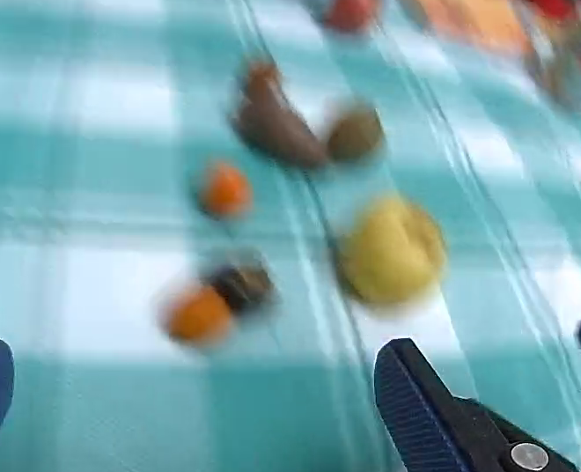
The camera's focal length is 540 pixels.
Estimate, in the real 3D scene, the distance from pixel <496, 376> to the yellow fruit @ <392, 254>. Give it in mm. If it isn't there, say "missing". Approximately 115 millimeters
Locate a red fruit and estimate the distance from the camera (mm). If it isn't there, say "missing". <352, 3>, 538 millimeters
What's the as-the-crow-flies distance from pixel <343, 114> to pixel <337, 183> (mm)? Approximately 52 millimeters
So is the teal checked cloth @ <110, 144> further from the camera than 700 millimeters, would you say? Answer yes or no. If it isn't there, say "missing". No
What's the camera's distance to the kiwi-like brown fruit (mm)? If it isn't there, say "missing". Approximately 394 millimeters
